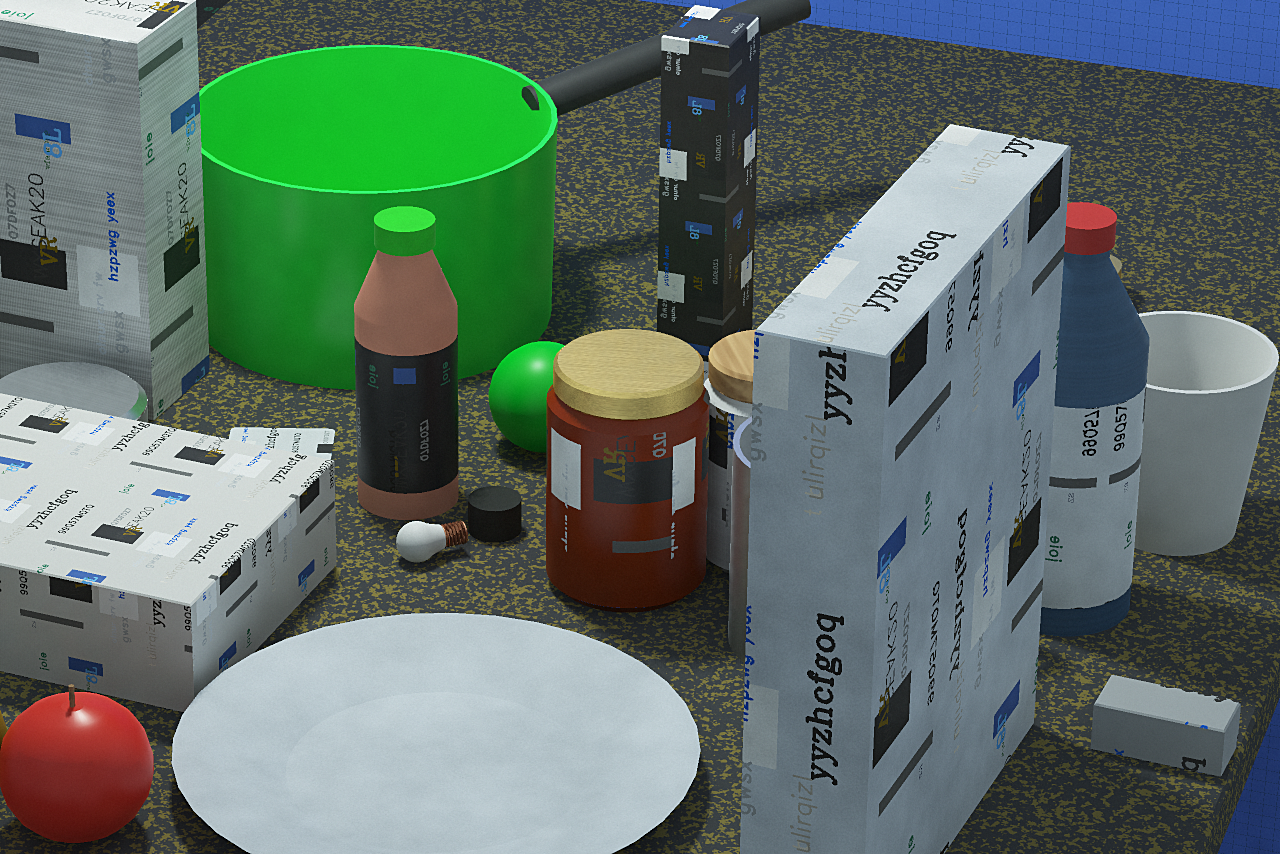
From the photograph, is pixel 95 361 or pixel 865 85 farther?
pixel 865 85

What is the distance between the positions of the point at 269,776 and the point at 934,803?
300 mm

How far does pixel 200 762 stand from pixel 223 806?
3.8 centimetres

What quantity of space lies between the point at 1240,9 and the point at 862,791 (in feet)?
3.302

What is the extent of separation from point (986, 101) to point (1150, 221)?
0.626 ft

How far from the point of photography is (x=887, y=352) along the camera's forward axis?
1669mm

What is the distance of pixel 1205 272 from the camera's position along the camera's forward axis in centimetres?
241.5

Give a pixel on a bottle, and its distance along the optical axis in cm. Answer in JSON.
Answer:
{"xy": [406, 373], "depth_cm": 210.9}

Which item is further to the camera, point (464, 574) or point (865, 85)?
point (865, 85)

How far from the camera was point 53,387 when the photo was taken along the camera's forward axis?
7.199ft

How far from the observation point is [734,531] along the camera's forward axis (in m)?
2.010

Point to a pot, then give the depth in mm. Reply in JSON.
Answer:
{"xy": [386, 141], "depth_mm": 2417}

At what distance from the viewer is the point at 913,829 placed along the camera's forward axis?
183.0 centimetres

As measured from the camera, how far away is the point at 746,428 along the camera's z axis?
2017 mm

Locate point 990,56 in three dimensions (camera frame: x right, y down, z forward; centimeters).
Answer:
(21.9, -23.1, 269.1)

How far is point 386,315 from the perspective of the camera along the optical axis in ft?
6.886

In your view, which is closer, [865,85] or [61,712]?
[61,712]

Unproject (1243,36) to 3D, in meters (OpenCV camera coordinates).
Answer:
(0.370, -0.240, 2.644)

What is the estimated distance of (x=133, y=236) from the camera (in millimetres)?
2192
